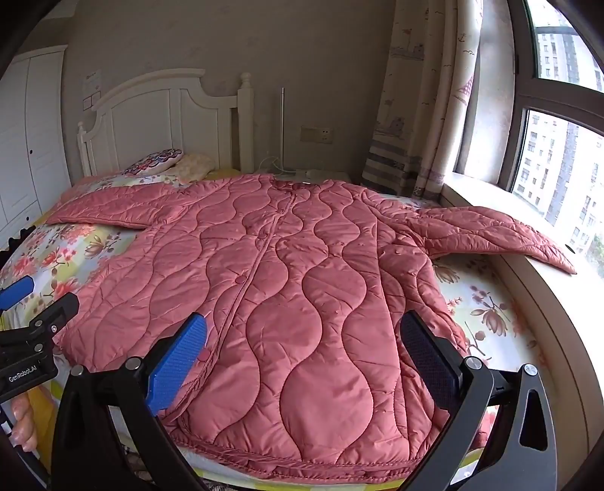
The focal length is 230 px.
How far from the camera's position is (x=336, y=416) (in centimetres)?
15.7

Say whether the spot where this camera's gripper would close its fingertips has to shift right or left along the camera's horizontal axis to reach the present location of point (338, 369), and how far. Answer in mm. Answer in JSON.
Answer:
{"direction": "right", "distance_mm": 33}

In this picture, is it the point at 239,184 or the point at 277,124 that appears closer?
the point at 239,184

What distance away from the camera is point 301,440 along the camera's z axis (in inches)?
5.42

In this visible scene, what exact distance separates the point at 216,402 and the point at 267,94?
1.344m

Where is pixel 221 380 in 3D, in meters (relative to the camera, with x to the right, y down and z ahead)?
(-0.071, 0.117, 0.174)

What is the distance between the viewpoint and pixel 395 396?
0.170m

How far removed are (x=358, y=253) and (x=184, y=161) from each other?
1.183m

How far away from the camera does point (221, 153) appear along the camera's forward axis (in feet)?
4.073

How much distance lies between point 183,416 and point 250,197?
456 mm

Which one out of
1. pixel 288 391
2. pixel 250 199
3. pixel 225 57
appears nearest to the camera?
pixel 288 391

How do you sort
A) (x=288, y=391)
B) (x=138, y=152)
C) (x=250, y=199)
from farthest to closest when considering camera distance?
1. (x=138, y=152)
2. (x=250, y=199)
3. (x=288, y=391)

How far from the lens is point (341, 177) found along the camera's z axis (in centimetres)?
121.4

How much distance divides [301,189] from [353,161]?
0.827 metres

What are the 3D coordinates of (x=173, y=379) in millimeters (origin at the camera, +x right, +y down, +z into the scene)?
(-50, 51, 71)

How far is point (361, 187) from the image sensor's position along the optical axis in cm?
56.4

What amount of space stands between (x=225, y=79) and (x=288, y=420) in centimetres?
145.6

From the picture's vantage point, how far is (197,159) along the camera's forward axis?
1.174m

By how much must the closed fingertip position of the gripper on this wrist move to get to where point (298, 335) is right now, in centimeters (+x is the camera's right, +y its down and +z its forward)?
(-0.3, 4.9, 9.0)

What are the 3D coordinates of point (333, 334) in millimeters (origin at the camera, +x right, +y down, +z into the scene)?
(32, 87, 223)

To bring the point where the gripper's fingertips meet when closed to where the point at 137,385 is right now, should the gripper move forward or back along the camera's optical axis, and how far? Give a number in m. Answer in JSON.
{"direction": "back", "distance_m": 0.077}

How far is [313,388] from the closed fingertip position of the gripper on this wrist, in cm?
9.9

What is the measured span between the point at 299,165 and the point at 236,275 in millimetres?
1122

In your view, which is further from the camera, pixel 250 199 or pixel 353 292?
pixel 250 199

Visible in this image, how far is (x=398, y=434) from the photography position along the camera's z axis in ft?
0.454

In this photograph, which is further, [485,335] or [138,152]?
[138,152]

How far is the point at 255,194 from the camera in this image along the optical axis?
530 millimetres
